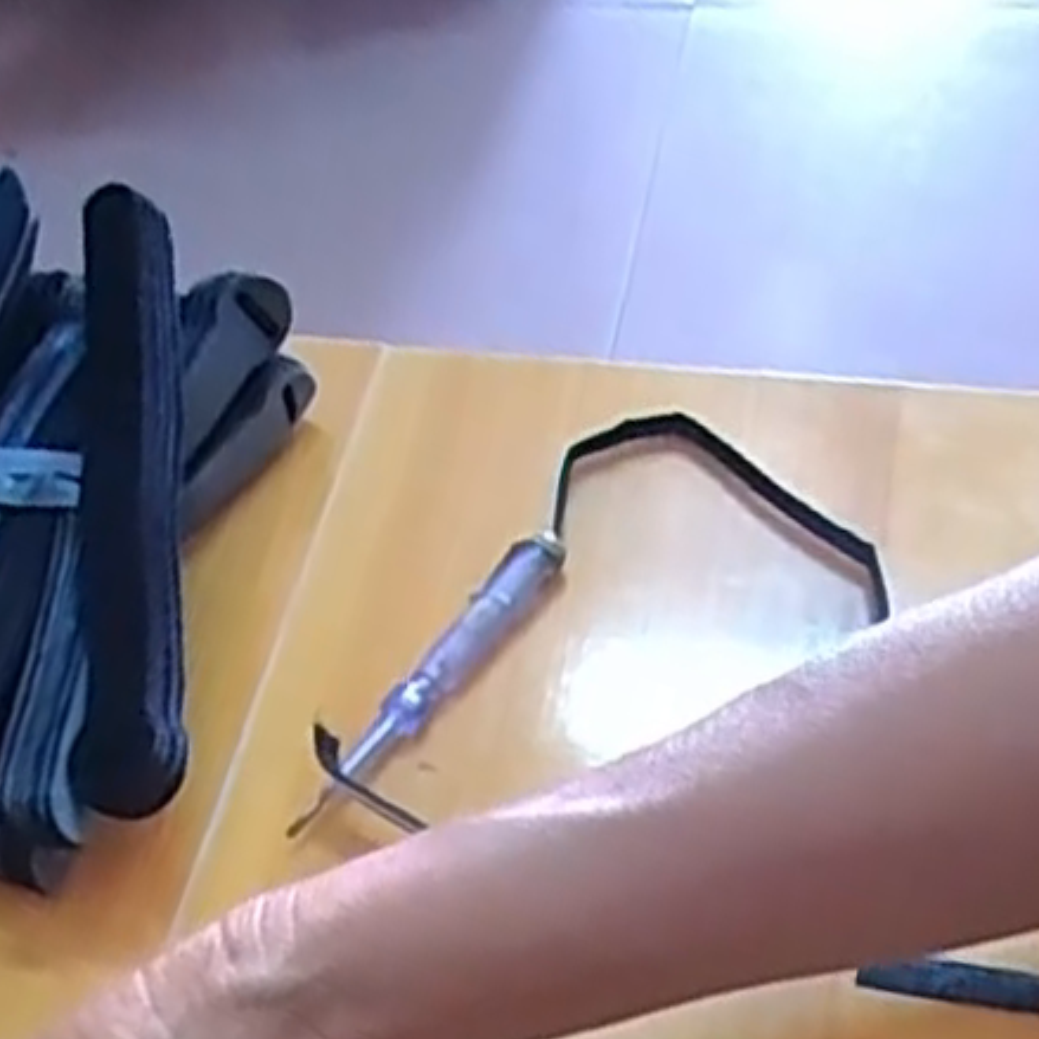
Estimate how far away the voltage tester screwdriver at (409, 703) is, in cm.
44.2
